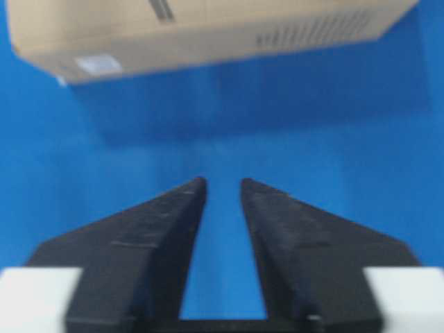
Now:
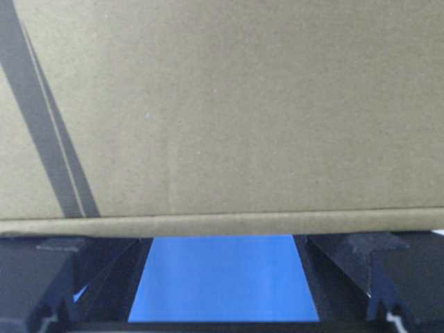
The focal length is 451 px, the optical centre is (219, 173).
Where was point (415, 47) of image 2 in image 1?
out of view
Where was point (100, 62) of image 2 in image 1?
out of view
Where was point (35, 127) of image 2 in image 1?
out of view
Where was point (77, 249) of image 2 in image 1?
on the gripper
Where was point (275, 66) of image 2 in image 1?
out of view
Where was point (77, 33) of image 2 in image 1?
out of view
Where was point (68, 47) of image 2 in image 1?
out of view
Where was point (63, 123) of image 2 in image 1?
out of view
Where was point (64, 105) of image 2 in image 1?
out of view
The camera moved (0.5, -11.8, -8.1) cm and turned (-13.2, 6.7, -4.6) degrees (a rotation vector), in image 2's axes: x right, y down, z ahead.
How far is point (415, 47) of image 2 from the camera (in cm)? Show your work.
Match in image 1: out of view, so can't triangulate
Estimated depth ≈ 8.5 cm
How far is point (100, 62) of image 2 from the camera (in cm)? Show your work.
Match in image 1: out of view, so can't triangulate
Estimated depth ≈ 8.5 cm
